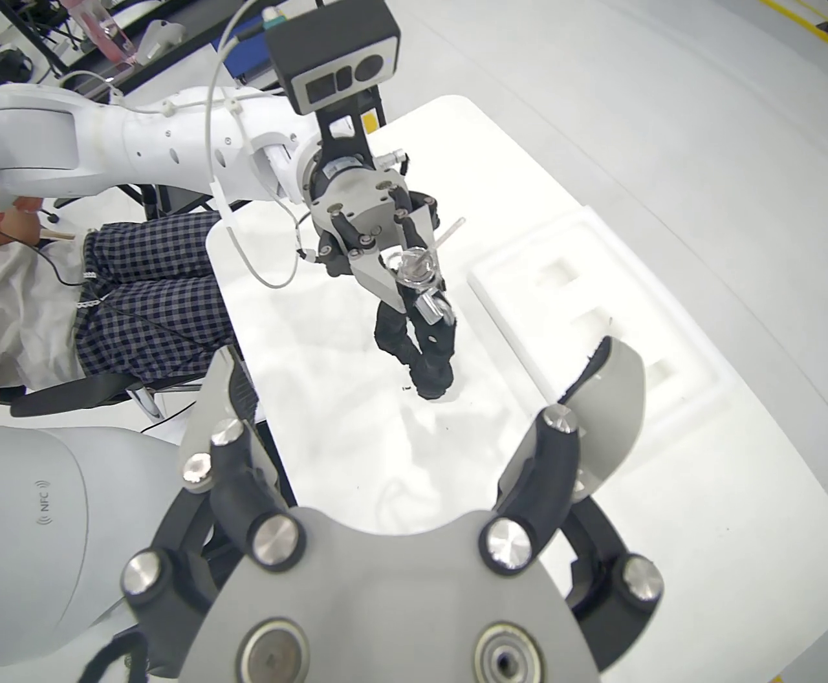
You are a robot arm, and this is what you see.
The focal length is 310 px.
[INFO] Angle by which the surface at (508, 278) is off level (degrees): 4
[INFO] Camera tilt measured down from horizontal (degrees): 73
